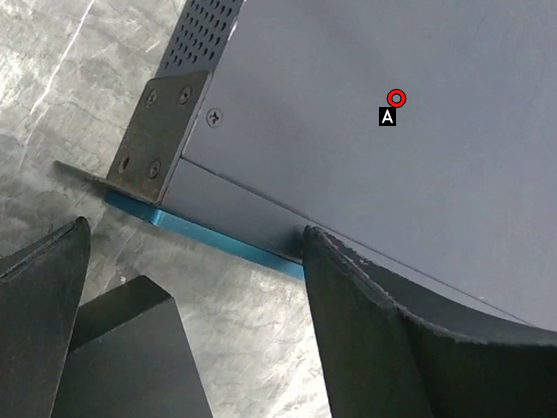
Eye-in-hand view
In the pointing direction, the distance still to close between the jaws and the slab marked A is 5.1 cm.
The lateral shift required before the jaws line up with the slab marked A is 7.5 cm right.
